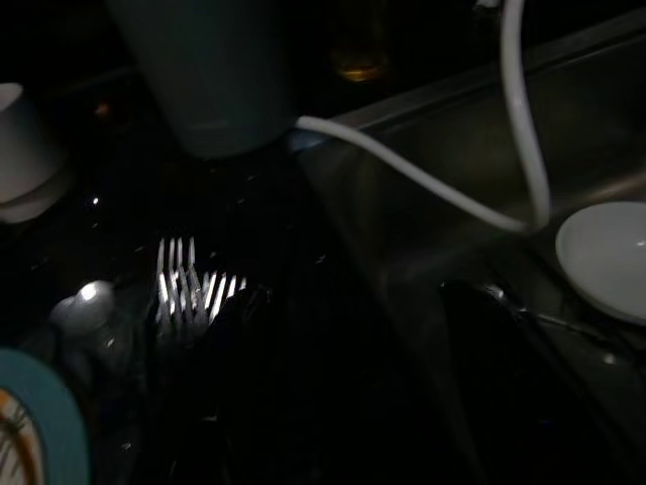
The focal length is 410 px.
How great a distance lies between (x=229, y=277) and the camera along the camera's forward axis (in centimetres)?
23.5

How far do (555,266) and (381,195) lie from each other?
0.236 meters

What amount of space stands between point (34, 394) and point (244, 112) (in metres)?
0.217

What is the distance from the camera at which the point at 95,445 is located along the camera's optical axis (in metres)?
0.164

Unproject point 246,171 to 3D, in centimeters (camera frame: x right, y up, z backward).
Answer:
(-6.0, 5.3, -31.4)

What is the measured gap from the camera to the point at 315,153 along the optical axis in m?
0.358

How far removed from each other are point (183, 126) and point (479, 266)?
0.349 meters

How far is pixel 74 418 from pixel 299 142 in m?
0.259

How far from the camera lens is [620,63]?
1.336 feet

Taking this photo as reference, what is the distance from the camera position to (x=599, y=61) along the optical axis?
400mm

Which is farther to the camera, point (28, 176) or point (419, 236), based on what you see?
point (419, 236)

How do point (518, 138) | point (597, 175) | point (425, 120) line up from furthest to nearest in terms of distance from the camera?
point (597, 175) → point (425, 120) → point (518, 138)

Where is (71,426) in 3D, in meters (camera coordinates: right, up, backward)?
(-0.102, -0.074, -0.164)

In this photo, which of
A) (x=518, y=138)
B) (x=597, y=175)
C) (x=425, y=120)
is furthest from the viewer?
(x=597, y=175)

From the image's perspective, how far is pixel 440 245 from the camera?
18.49 inches

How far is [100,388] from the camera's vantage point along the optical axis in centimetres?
18.4

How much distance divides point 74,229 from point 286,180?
0.158 m

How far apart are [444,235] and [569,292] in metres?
0.147

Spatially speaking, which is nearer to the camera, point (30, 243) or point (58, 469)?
point (58, 469)

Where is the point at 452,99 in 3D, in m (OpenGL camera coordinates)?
(0.117, 0.131, -0.380)

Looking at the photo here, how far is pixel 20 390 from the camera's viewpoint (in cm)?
18.1

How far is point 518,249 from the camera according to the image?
1.608ft

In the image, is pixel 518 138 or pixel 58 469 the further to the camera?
pixel 518 138
